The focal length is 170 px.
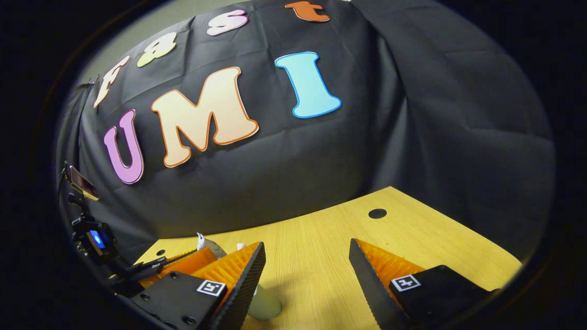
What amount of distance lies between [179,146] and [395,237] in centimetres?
68.5

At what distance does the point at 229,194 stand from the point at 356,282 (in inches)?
18.07

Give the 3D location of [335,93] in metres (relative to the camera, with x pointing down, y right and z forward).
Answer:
(-0.266, 0.132, 0.491)

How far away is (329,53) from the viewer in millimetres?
468

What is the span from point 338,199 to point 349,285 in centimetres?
35.6

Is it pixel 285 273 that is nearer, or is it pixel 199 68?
pixel 285 273

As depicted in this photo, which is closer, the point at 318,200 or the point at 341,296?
the point at 341,296

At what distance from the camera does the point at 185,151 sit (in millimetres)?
480

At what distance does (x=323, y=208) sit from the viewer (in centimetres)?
54.2

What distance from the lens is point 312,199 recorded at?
53.5 cm

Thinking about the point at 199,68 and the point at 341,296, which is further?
the point at 199,68

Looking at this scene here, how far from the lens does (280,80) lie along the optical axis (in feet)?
1.588

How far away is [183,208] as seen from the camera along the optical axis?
1.671 ft

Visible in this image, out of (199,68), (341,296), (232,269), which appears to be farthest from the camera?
(199,68)

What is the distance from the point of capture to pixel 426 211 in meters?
0.313

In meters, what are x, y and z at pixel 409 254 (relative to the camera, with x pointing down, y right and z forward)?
(0.192, 0.218, 0.218)

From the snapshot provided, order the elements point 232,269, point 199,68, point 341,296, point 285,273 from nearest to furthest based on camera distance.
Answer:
point 232,269 → point 341,296 → point 285,273 → point 199,68

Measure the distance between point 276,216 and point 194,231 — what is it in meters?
0.345

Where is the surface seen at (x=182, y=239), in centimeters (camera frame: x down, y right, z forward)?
(34.3, -47.5, 52.6)

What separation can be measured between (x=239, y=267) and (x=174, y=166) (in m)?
0.546

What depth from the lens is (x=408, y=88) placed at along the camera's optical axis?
0.459m

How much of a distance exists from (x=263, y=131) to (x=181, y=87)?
1.234 feet

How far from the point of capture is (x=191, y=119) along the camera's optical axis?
467 mm
